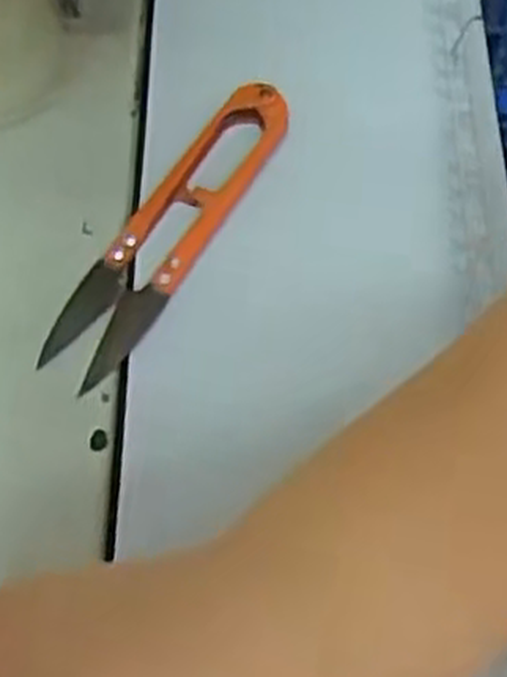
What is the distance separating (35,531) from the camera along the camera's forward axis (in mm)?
290

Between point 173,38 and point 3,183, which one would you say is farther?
point 173,38

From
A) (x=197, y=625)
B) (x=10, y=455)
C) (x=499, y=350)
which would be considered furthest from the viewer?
(x=10, y=455)

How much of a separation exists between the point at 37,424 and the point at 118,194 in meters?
0.081

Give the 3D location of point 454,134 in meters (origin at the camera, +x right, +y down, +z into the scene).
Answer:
(0.067, -0.068, 0.360)

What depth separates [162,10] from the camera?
0.383 meters

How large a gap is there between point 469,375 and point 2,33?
0.187 metres

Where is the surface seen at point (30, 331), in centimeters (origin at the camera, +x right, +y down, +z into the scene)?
(-6.6, -0.2, 31.5)

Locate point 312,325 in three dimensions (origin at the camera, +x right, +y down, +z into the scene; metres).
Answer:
(0.017, -0.004, 0.320)

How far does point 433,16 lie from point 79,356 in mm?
182

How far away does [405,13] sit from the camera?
0.383 meters

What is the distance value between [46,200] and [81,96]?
43 millimetres

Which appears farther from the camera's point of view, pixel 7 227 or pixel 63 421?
pixel 7 227

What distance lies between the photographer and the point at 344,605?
23.4 cm

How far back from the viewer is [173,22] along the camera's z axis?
38.3cm

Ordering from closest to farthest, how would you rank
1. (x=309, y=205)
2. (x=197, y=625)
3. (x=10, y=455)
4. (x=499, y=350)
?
1. (x=197, y=625)
2. (x=499, y=350)
3. (x=10, y=455)
4. (x=309, y=205)

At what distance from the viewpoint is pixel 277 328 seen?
319mm

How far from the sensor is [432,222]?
34.1cm

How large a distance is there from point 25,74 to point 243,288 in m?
0.106

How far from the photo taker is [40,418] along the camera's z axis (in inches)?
11.94

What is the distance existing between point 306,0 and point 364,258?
0.115 metres

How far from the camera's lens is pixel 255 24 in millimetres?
386

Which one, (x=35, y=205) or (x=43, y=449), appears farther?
(x=35, y=205)
